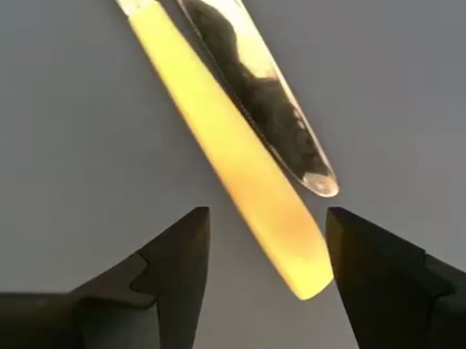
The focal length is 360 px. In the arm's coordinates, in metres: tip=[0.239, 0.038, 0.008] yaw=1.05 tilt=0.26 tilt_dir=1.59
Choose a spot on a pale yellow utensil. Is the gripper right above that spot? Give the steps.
Pale yellow utensil: at (231, 166)
Going straight down, the gripper lands at: (259, 212)
Error right in the image ≈ -0.009 m
Error up in the image ≈ 0.016 m
Image right, in the arm's axes = (cos(yaw), sin(yaw)) = (cos(1.05), sin(1.05)) = (0.498, 0.867)
Image up, in the arm's axes = (-sin(yaw), cos(yaw)) = (-0.867, 0.498)
Move = error right · image right + error up · image up = -0.009 · (0.498, 0.867) + 0.016 · (-0.867, 0.498) = (-0.018, 0.000) m
Goal = tip + move = (0.239, 0.038) + (-0.018, 0.000) = (0.221, 0.038) m
Length of the move = √((-0.018)² + 0.000²) = 0.018 m
Lined up (within 0.02 m)? 0.018 < 0.02, so yes
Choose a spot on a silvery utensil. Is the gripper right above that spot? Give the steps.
Silvery utensil: at (253, 93)
Going straight down, the gripper lands at: (259, 212)
Error right in the image ≈ 0.000 m
Error up in the image ≈ 0.038 m
Image right, in the arm's axes = (cos(yaw), sin(yaw)) = (cos(1.05), sin(1.05)) = (0.498, 0.867)
Image up, in the arm's axes = (-sin(yaw), cos(yaw)) = (-0.867, 0.498)
Move = error right · image right + error up · image up = 0.000 · (0.498, 0.867) + 0.038 · (-0.867, 0.498) = (-0.033, 0.019) m
Goal = tip + move = (0.239, 0.038) + (-0.033, 0.019) = (0.206, 0.057) m
Length of the move = √((-0.033)² + 0.019²) = 0.038 m
Lined up (within 0.02 m)? 0.038 ≥ 0.02, so no
